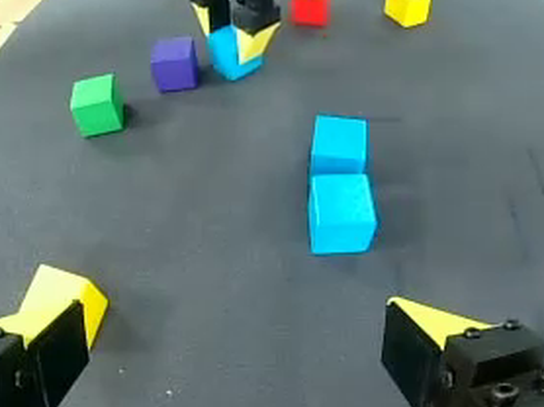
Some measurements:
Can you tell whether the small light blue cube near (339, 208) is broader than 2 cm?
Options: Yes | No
Yes
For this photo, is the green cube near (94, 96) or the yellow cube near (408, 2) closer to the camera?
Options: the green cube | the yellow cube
the green cube
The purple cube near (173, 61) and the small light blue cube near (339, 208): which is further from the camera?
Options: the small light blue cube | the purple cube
the purple cube
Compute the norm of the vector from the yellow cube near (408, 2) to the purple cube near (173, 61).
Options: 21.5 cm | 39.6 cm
21.5 cm
